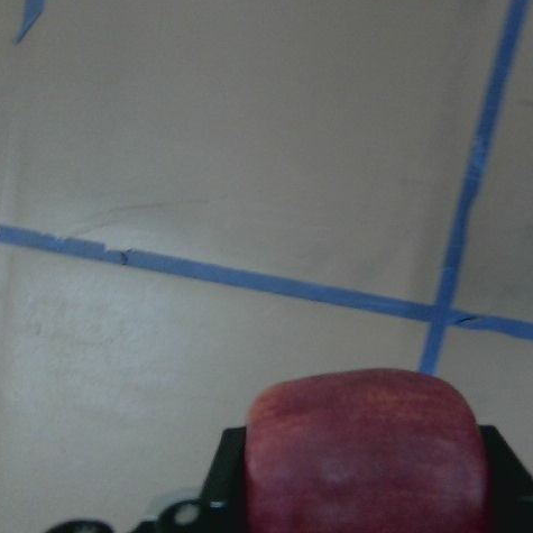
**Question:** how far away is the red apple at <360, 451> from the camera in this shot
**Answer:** It's roughly 133 mm from the lens.

